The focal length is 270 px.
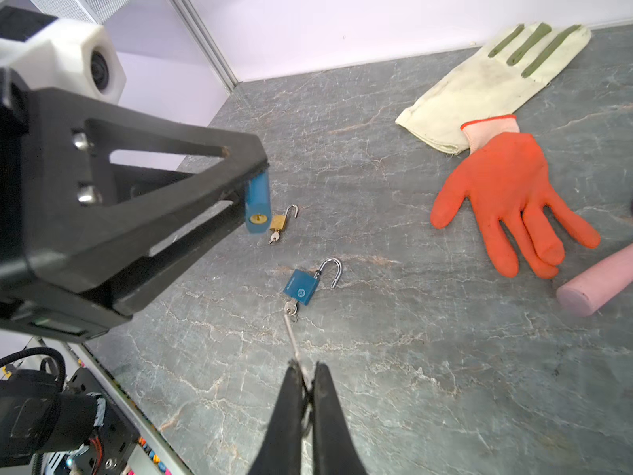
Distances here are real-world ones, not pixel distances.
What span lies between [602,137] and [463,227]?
0.592ft

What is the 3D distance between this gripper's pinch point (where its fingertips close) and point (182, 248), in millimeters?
70

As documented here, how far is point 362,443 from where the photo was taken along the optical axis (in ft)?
0.869

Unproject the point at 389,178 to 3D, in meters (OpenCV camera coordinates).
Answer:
(0.109, -0.083, 0.402)

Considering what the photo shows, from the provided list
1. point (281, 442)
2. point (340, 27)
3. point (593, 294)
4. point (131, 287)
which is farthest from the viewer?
point (340, 27)

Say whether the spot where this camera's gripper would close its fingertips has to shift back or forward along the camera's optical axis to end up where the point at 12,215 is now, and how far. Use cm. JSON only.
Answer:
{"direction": "back", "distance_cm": 2.8}

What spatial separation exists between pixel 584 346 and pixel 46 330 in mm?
362

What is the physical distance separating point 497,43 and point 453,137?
19.7 cm

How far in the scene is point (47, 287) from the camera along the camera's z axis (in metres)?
0.072

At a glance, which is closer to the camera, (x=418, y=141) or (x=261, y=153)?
(x=261, y=153)

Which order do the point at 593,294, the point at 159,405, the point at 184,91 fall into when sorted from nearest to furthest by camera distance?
the point at 593,294
the point at 159,405
the point at 184,91

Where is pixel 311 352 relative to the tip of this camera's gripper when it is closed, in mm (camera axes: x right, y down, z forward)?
(-1, 81, 228)

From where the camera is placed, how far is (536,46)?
398 millimetres

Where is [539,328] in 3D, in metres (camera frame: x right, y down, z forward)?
(0.205, 0.078, 0.258)

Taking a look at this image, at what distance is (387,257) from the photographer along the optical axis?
0.345 meters

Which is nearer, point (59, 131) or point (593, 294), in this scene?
point (59, 131)

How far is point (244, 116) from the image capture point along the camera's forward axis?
2.188ft

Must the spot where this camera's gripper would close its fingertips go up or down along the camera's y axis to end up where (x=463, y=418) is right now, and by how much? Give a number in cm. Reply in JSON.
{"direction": "down", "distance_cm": 10.2}

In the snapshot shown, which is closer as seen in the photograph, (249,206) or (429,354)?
(249,206)

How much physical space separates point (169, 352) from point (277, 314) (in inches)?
7.36

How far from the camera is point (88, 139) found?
87 millimetres

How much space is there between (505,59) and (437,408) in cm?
46.7

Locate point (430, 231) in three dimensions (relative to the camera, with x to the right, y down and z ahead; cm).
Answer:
(14.2, -0.7, 34.0)

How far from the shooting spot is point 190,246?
11.5 cm

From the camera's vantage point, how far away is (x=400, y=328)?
30.0 centimetres

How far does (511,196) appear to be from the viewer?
0.301 m

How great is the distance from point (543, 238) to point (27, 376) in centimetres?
59.7
